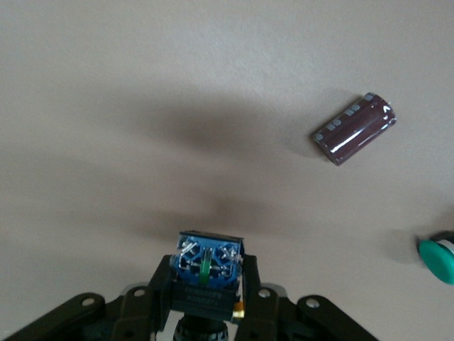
Rotate this picture by 180°. Which side is the maroon cylinder located at (352, 129) on relative to the green-capped button located at (440, 260), right or left? -> Right.
To pan the camera from the maroon cylinder located at (352, 129) toward the green-capped button located at (440, 260), which way should it turn, right or left? -> Right.
